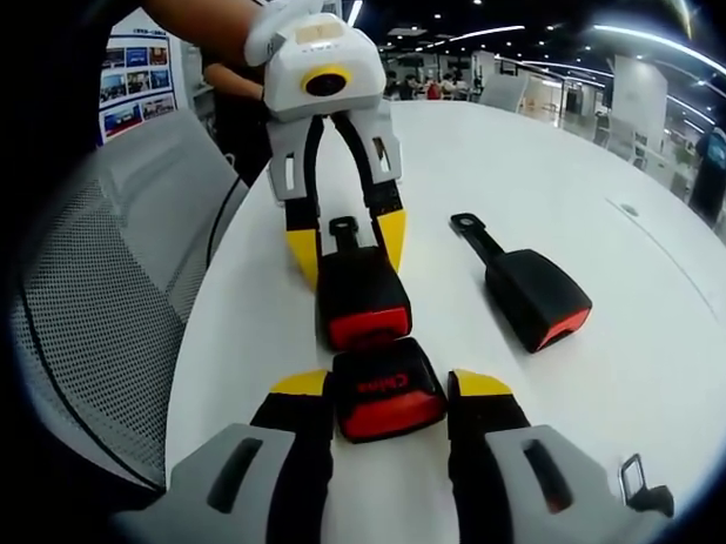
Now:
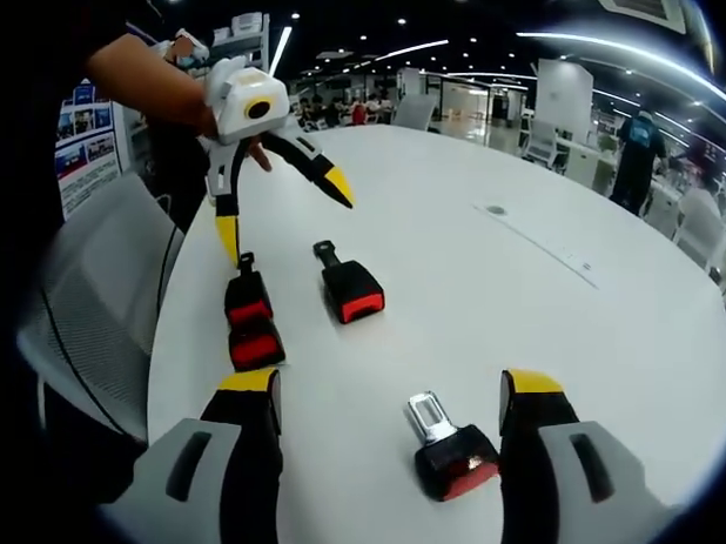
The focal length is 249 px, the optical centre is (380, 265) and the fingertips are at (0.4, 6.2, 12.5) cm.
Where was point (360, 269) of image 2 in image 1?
[549, 265]
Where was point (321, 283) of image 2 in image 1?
[480, 275]
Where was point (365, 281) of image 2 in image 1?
[570, 286]
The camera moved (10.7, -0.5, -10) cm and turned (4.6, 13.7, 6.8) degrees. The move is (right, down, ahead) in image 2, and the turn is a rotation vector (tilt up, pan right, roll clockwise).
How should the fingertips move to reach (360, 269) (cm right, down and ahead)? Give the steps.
Match in image 1: (549, 265)
Lens distortion: too large to triangulate
Depth ≈ 26.8 cm
Right of the camera = (x - centre x) · depth / focal length = (360 - 380) · 26.8 / 249 = -2.2 cm
Down from the camera = (y - centre y) · depth / focal length = (269 - 265) · 26.8 / 249 = 0.4 cm
Offset = (right, down, depth) - fingertips = (-2.2, 0.4, 26.8) - (0.4, 6.2, 12.5) = (-2.6, -5.8, 14.3) cm
Would closing now pinch that exact spot? no
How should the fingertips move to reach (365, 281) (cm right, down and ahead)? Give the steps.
Match in image 1: (570, 286)
Lens distortion: too large to triangulate
Depth ≈ 25.1 cm
Right of the camera = (x - centre x) · depth / focal length = (365 - 380) · 25.1 / 249 = -1.5 cm
Down from the camera = (y - centre y) · depth / focal length = (281 - 265) · 25.1 / 249 = 1.6 cm
Offset = (right, down, depth) - fingertips = (-1.5, 1.6, 25.1) - (0.4, 6.2, 12.5) = (-1.9, -4.6, 12.6) cm
Would closing now pinch that exact spot? no
